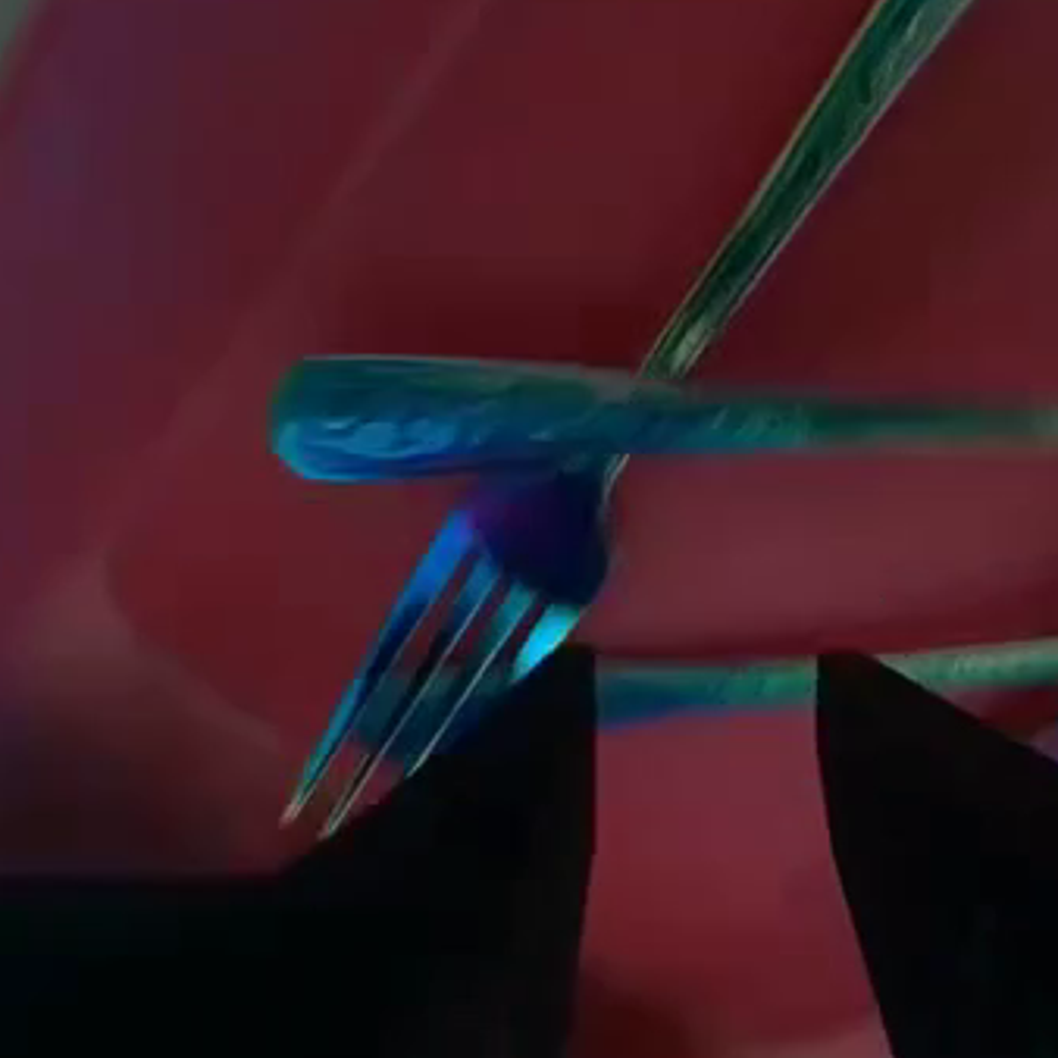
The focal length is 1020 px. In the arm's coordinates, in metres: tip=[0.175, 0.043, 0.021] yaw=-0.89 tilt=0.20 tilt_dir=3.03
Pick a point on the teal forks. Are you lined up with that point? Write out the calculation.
Teal forks: at (787, 424)
Where the gripper would land: (747, 529)
Offset right in the image ≈ 0.005 m
Offset up in the image ≈ 0.017 m
Image right, in the arm's axes = (cos(yaw), sin(yaw)) = (cos(-0.89), sin(-0.89)) = (0.629, -0.777)
Image up, in the arm's axes = (-sin(yaw), cos(yaw)) = (0.777, 0.629)
Move = offset right · image right + offset up · image up = 0.005 · (0.629, -0.777) + 0.017 · (0.777, 0.629) = (0.016, 0.007) m
New position = tip + move = (0.175, 0.043) + (0.016, 0.007) = (0.191, 0.050) m
Distance to move = √(0.016² + 0.007²) = 0.017 m
Lined up (within 0.02 m)? 0.017 < 0.02, so yes
